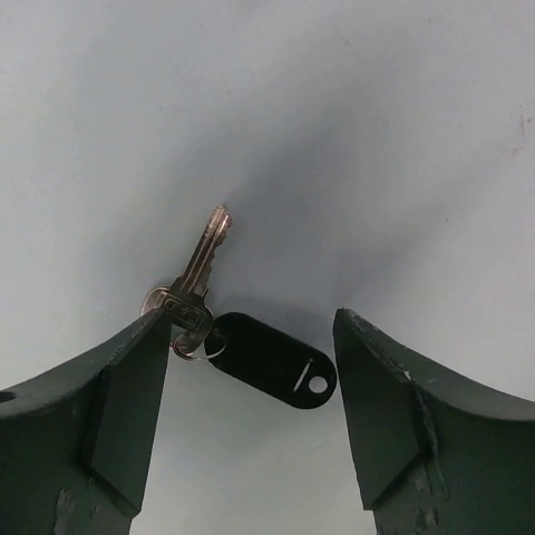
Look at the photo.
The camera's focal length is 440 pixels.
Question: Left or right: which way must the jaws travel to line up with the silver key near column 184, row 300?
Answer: left

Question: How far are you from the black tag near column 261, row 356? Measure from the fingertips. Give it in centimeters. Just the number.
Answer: 1.5

